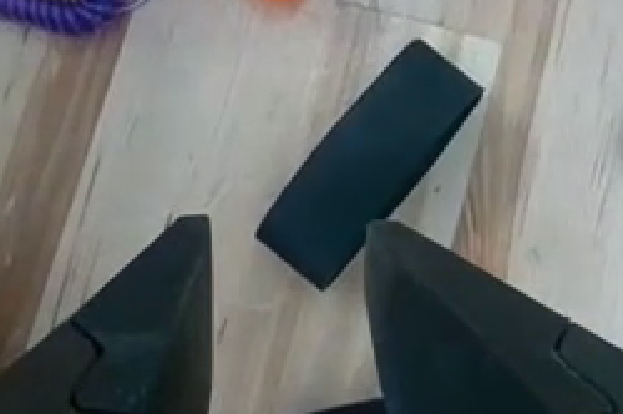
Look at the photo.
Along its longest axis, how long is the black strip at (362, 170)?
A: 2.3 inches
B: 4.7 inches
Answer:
A: 2.3 inches
